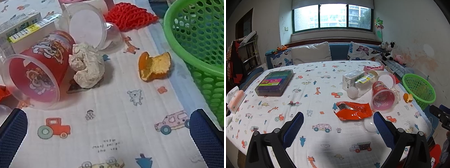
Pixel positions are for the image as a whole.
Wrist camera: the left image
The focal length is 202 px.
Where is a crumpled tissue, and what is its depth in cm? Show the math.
Pixel: (87, 65)
Opposite edges: (80, 43), (94, 86)
Size in the image = sqrt((94 - 80)^2 + (86 - 43)^2) = 45 px
Physical size: about 6.4 cm
Depth = focal length * physical size / size in the image = 202 * 6.4 / 45 = 28.7 cm
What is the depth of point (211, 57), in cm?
51.4
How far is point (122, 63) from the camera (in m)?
0.326
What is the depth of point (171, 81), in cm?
27.9
